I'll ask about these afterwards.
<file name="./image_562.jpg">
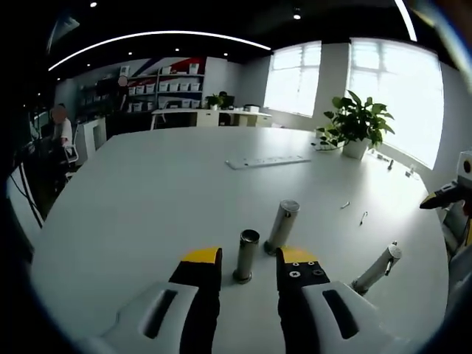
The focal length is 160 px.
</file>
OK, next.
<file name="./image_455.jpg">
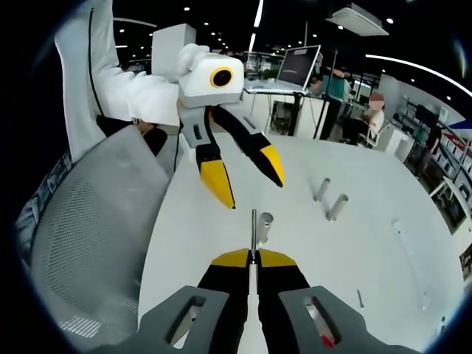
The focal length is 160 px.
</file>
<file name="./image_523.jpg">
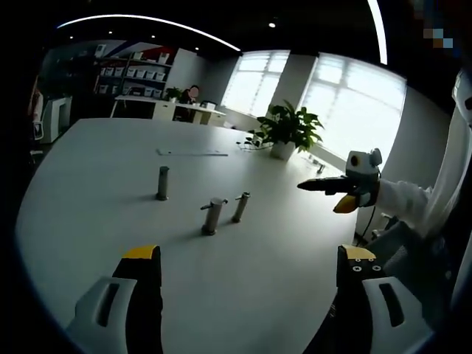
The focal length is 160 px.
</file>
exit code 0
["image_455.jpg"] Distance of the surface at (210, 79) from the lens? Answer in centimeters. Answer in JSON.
{"result_cm": 14}
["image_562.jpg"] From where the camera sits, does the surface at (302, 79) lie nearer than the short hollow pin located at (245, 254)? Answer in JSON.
{"result": false}
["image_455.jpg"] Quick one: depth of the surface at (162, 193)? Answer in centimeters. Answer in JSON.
{"result_cm": 32}
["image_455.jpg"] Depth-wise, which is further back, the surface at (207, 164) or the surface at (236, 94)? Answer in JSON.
{"result": "surface at (236, 94)"}
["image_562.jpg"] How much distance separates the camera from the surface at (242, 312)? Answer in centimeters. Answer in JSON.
{"result_cm": 10}
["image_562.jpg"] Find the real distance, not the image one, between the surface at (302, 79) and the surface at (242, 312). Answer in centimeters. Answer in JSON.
{"result_cm": 377}
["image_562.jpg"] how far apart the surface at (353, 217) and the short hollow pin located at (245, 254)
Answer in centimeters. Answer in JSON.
{"result_cm": 24}
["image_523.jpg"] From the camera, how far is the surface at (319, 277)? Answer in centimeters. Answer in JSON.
{"result_cm": 23}
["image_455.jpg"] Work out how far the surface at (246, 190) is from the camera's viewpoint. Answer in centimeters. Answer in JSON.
{"result_cm": 34}
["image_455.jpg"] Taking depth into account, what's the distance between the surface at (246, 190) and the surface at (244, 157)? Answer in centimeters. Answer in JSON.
{"result_cm": 13}
